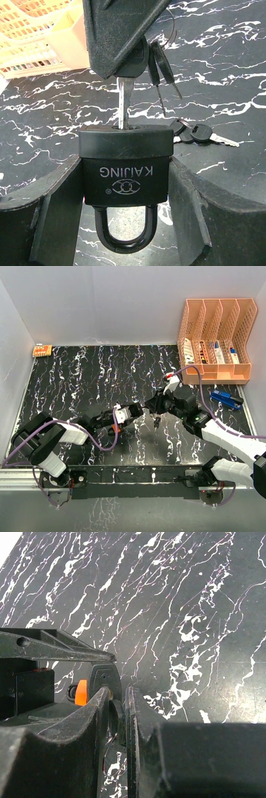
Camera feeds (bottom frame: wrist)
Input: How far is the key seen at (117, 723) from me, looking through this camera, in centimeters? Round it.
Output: Close to 14 centimeters.
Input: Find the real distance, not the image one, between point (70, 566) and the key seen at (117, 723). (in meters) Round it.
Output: ~0.43 meters
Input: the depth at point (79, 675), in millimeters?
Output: Estimated at 372 millimeters.
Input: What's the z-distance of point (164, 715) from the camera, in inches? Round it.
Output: Estimated at 12 inches.
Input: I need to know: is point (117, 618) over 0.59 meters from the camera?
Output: No
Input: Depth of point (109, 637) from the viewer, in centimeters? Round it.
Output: Estimated at 37 centimeters.
